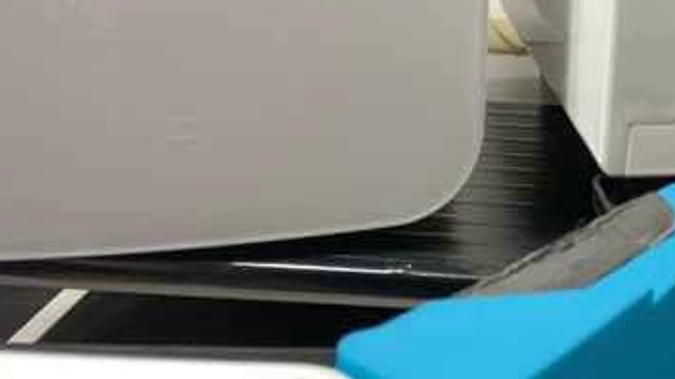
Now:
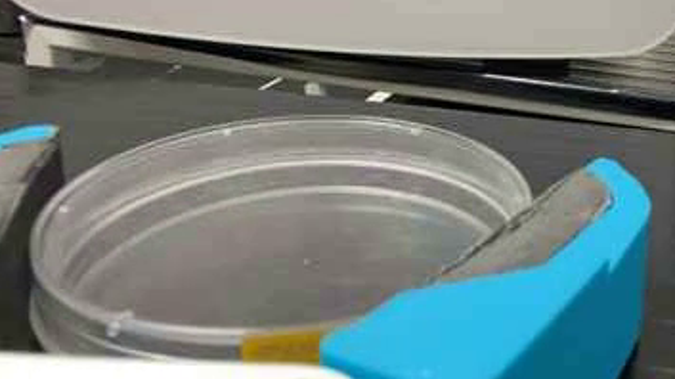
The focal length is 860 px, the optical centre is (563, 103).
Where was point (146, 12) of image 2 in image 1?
out of view
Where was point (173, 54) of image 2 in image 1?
out of view
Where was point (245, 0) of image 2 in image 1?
out of view
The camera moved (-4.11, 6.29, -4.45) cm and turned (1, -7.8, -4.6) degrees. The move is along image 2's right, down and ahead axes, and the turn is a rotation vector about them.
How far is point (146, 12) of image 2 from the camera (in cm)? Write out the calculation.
In image 1: out of view, so can't triangulate
Depth by eye ~ 34.7 cm
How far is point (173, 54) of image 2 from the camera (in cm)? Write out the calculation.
In image 1: out of view, so can't triangulate
Depth by eye ~ 36.3 cm
